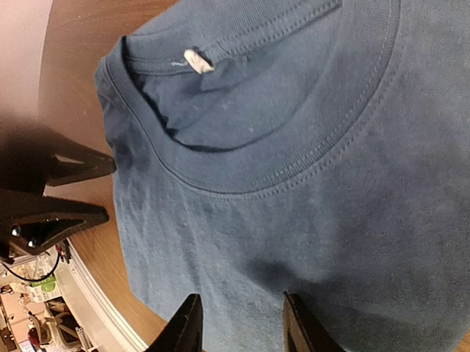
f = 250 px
(1) Going by the image alone, is the cloth near (301, 168) on the right or the left of the white tag?
Solution: right
(2) As the frame is displayed, does the cloth near (301, 168) sit down or up from the white tag?
Solution: down
